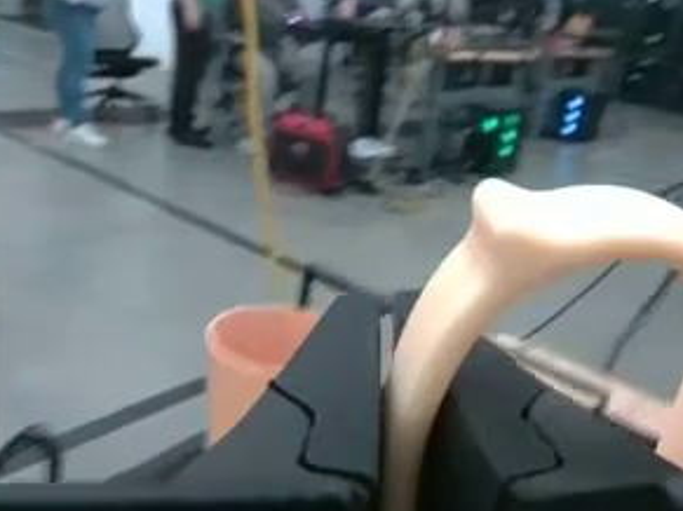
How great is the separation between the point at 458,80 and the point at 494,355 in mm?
5233

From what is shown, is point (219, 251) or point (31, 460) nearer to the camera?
point (31, 460)

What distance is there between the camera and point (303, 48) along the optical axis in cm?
474.8

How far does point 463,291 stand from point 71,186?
4.068 m

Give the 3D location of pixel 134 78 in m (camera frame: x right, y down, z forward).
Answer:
(-1.412, -1.210, 5.066)

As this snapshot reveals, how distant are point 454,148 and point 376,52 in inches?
36.99

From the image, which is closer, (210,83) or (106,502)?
(106,502)

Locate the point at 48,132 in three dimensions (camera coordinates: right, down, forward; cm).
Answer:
(-188.2, -78.9, 475.4)

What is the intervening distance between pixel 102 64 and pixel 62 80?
29.2 centimetres

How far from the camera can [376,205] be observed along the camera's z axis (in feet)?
14.247

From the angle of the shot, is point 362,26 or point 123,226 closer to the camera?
point 123,226

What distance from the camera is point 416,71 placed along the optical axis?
4.591m

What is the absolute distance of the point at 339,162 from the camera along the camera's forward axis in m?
4.389

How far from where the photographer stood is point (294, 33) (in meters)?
4.728

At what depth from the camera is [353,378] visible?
78mm

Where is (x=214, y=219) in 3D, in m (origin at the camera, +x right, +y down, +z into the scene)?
(-0.626, -0.182, 3.721)

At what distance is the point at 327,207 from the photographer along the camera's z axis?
4173mm

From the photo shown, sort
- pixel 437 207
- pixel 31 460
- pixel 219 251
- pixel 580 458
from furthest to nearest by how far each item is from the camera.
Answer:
pixel 437 207
pixel 219 251
pixel 31 460
pixel 580 458

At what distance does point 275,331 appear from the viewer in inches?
16.54

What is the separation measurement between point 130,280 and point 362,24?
2414 millimetres

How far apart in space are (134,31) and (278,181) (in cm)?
148.5

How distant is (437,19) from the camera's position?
4.982 m

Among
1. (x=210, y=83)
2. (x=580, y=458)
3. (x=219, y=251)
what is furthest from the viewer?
(x=210, y=83)
